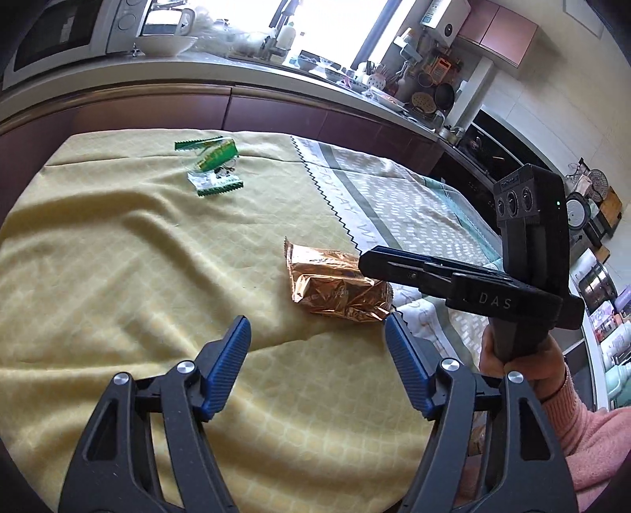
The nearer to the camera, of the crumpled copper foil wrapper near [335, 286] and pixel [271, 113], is the crumpled copper foil wrapper near [335, 286].
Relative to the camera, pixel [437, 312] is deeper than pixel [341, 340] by 6.3cm.
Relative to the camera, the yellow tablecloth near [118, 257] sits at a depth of 13.0cm.
